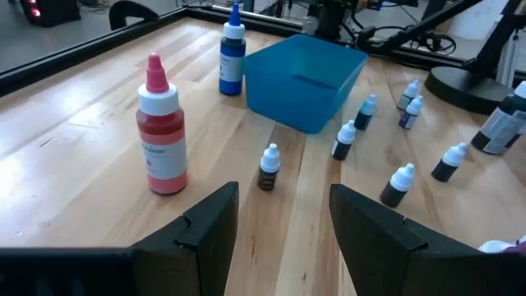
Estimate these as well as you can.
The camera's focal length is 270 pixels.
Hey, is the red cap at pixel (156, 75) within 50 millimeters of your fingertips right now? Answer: Nope.
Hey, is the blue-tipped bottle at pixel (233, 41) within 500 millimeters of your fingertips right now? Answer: Yep.
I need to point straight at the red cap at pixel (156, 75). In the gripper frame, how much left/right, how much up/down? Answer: Left: 83 millimeters, then up: 42 millimeters.
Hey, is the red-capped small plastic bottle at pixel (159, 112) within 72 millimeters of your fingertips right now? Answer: Nope.
